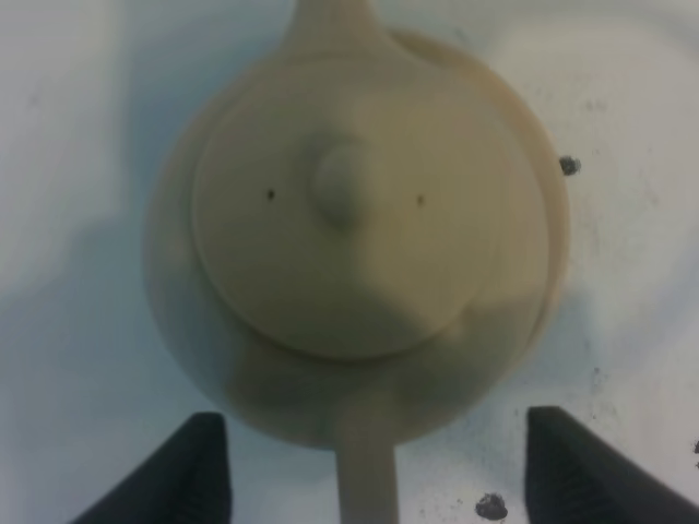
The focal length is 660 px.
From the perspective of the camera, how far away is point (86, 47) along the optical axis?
168 mm

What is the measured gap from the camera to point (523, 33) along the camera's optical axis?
0.547 ft

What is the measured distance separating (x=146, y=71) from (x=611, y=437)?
143mm

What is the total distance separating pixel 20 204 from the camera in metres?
0.16

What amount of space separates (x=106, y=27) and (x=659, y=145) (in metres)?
0.14

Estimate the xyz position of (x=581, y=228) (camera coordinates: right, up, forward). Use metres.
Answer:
(0.056, 0.007, 0.160)

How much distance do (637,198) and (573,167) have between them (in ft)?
0.05

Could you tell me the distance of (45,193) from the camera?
6.41 inches

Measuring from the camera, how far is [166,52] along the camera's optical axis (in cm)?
16.9

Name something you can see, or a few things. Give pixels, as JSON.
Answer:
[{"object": "teapot", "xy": [355, 229]}]

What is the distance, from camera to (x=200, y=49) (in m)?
0.17

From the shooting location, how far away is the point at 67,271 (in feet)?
0.54

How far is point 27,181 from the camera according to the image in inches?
6.41

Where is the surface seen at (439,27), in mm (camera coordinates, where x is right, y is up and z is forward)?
(23, 58, 168)

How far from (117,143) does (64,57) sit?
0.086 feet
